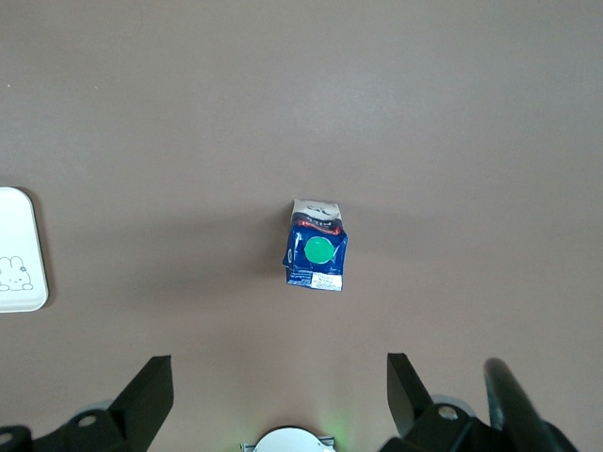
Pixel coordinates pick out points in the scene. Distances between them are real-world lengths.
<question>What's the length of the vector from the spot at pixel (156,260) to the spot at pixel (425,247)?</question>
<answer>Roughly 479 mm.</answer>
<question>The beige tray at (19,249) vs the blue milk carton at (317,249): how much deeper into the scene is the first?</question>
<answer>Roughly 191 mm.</answer>
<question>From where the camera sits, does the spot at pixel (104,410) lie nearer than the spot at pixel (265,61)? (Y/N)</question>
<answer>Y.</answer>
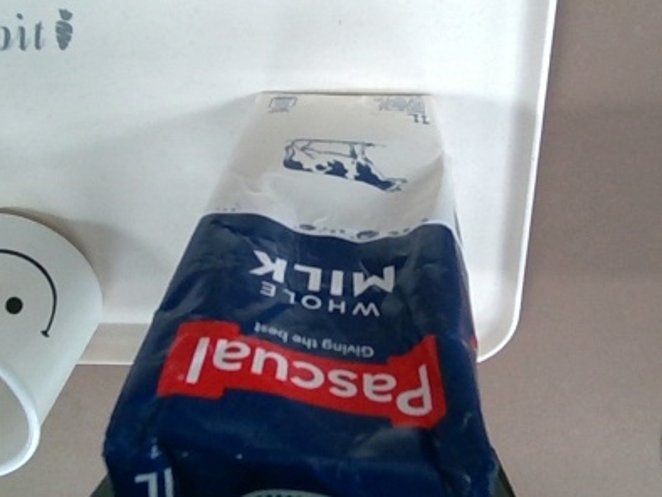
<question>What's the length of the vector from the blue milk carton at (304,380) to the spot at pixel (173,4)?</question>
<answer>Roughly 190 mm.</answer>
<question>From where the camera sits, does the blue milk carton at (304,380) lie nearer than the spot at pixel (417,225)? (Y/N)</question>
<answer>Y.</answer>
